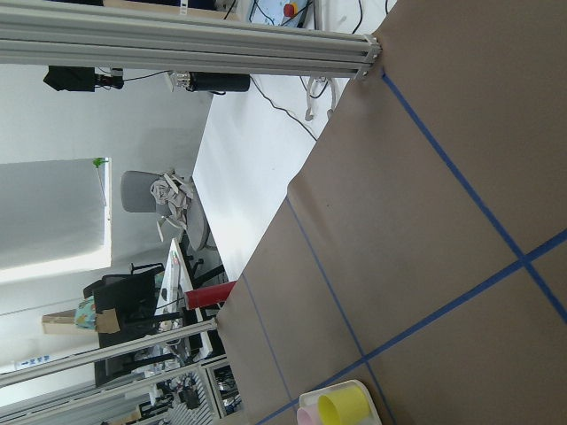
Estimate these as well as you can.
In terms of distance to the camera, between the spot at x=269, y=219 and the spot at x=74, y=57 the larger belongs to the spot at x=269, y=219.
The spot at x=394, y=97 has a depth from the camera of 637 millimeters.
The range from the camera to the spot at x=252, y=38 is 537 millimeters.
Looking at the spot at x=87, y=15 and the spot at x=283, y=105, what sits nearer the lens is the spot at x=87, y=15.
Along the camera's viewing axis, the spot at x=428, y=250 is 619 millimeters out.
